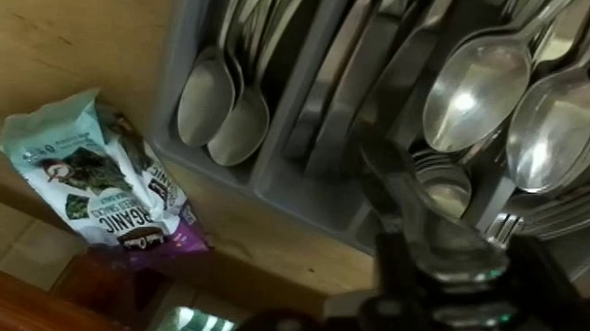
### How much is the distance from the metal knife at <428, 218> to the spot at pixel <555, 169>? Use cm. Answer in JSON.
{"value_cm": 18.6}

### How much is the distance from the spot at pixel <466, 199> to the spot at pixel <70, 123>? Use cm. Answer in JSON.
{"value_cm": 24.3}

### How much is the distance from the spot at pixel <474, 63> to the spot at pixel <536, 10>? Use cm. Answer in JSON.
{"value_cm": 3.5}

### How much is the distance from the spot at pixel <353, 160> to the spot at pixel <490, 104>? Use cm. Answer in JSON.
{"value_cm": 10.7}

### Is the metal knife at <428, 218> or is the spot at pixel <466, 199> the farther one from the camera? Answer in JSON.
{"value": "spot at pixel <466, 199>"}

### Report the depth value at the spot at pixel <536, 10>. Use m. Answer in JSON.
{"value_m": 0.305}

